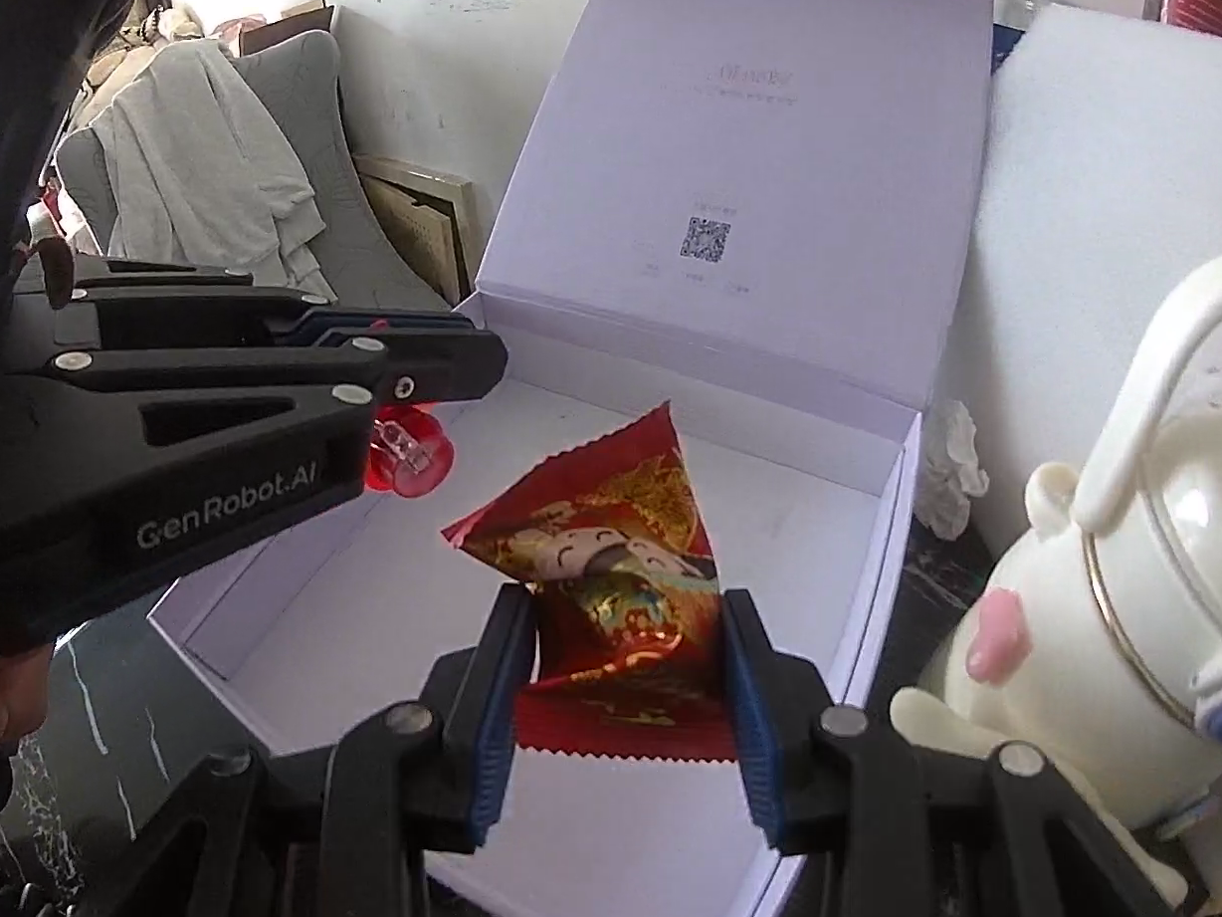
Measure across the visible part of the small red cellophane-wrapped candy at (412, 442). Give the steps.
Real size ≈ 2.3 cm
Endpoints: (404, 498), (419, 405)
Size in the image = √((419 − 404)² + (498 − 405)²) = 94 px
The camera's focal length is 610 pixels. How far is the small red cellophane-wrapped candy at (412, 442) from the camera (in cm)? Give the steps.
Depth = focal length × real size / size in the image = 610 × 2.3 / 94 = 14.9 cm
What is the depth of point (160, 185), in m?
0.586
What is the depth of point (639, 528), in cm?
11.8
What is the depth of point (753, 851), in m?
0.166
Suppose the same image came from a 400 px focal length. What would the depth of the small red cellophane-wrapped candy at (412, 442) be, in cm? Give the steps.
Depth = focal length × real size / size in the image = 400 × 2.3 / 94 = 9.8 cm
